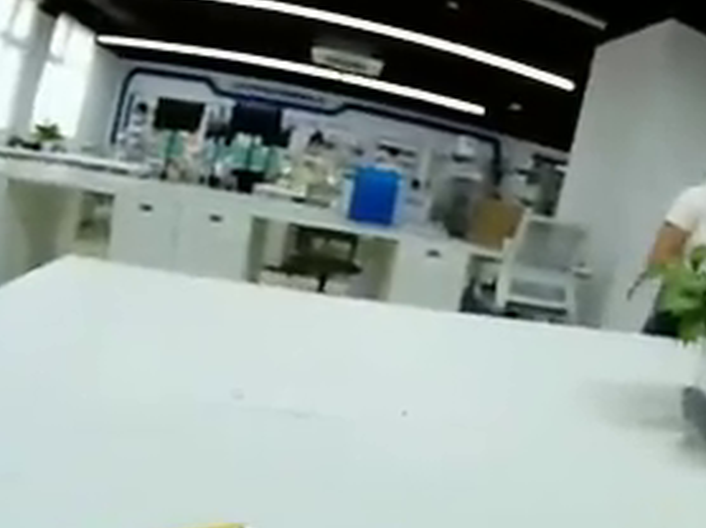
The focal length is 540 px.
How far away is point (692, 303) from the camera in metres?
0.654

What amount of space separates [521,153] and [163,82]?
3628 millimetres

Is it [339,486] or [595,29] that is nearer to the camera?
[339,486]

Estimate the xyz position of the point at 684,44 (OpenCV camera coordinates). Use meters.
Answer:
(1.852, -1.357, 2.545)

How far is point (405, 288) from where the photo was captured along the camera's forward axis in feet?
8.963

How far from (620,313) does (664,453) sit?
2.310 meters

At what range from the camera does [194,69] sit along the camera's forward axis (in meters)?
5.007

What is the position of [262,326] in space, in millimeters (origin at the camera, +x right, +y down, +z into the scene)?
(-154, 100, 888)

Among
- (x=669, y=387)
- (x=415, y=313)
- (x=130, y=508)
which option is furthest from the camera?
(x=415, y=313)

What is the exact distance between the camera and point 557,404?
70.4 centimetres

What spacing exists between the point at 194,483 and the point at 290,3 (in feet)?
14.484

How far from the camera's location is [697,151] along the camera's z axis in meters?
2.589

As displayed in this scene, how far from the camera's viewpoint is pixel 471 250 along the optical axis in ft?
8.910

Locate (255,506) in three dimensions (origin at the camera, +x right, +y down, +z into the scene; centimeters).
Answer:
(-9.2, 18.9, 40.4)

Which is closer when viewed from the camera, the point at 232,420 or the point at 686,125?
the point at 232,420

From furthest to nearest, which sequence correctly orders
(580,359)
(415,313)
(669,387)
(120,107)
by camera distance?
1. (120,107)
2. (415,313)
3. (580,359)
4. (669,387)

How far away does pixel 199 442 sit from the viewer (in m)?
0.488

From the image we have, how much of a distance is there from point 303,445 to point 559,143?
467.3 centimetres

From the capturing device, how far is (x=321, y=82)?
5.065m

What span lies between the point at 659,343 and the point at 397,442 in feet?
3.086

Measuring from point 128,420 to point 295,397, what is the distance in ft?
0.701

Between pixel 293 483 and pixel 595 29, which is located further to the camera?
pixel 595 29

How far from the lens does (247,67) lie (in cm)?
503.0
